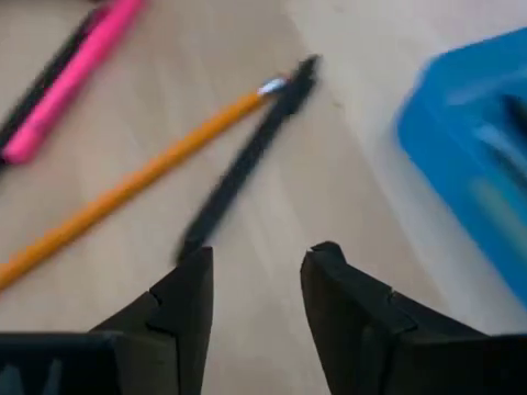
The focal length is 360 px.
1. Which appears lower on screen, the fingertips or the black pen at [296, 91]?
The fingertips
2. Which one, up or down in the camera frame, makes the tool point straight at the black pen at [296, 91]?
Up
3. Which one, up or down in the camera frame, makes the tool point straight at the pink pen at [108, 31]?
Up
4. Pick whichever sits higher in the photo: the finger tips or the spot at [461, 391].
The finger tips
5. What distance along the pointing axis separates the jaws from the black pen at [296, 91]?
10.9 centimeters
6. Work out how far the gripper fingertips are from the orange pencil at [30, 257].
9.5 centimeters
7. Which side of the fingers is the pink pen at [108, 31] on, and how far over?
7.5 centimeters left
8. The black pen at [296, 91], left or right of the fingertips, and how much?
3.1 centimeters right
